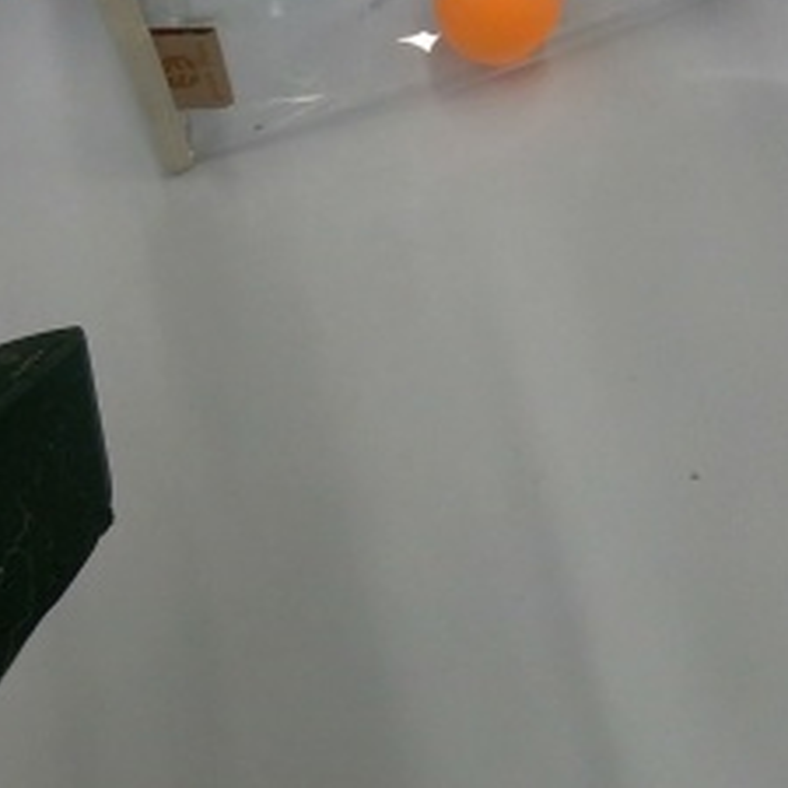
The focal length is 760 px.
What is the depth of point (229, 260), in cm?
24.9
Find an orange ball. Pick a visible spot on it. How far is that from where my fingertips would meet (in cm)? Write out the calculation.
Where the fingertips would meet: pixel (486, 411), depth: about 11.2 cm
Orange ball: pixel (495, 1), depth: about 22.9 cm
Ahead = object depth - fingertip depth = 22.9 - 11.2 = 11.7 cm
Right of the fingertips: about 1.2 cm
Down from the fingertips: about -11.7 cm
Total distance = sqrt(ahead^2 + right^2 + down^2) = sqrt(11.7^2 + 1.2^2 + (-11.7)^2) = 16.6 cm
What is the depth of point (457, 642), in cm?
22.0
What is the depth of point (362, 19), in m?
0.266
